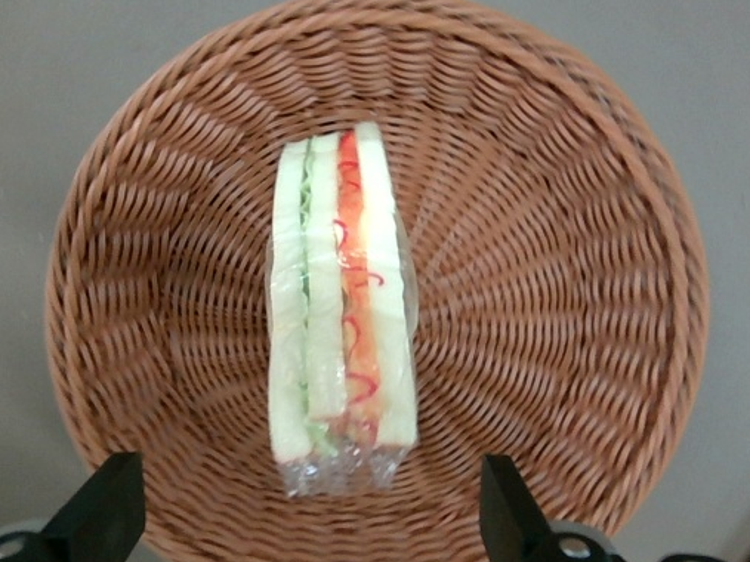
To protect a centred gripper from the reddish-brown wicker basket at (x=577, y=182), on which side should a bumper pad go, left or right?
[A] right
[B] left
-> [A] right
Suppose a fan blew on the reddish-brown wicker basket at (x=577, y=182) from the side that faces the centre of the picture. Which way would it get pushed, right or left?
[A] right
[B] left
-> [A] right
